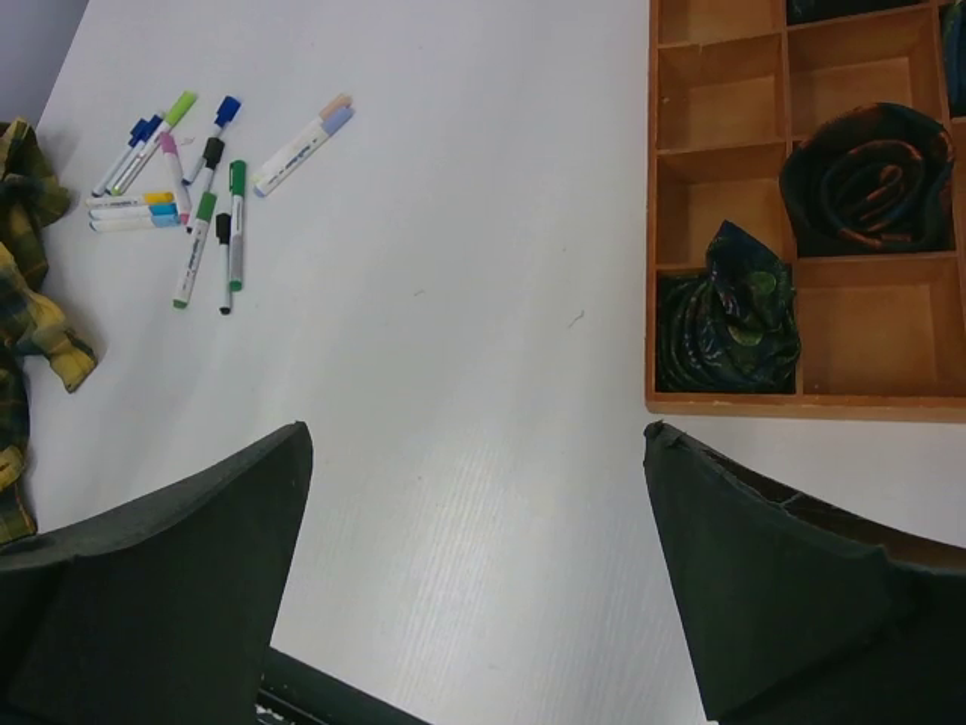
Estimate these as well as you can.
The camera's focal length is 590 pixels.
How far forward until the jaws are level with the orange compartment tray at 652,228? Reply in plain English.
=> Close to 23.2 cm.
Is the orange compartment tray at 652,228 on the left or right of the gripper as seen in the photo? Reply in plain English.
=> My answer: right.
